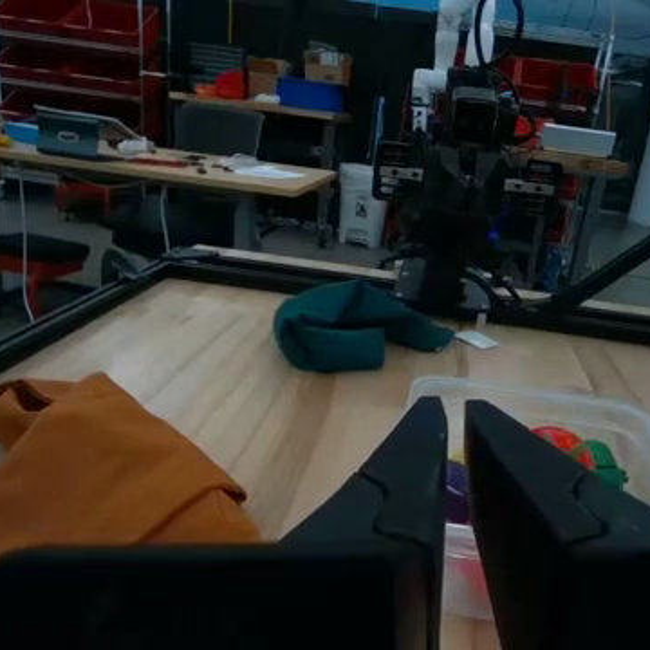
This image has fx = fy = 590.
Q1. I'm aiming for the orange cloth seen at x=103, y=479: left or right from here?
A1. left

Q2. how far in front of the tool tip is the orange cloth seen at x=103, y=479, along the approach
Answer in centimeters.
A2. 18.8

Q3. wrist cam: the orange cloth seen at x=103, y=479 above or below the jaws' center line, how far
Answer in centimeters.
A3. down by 13.9

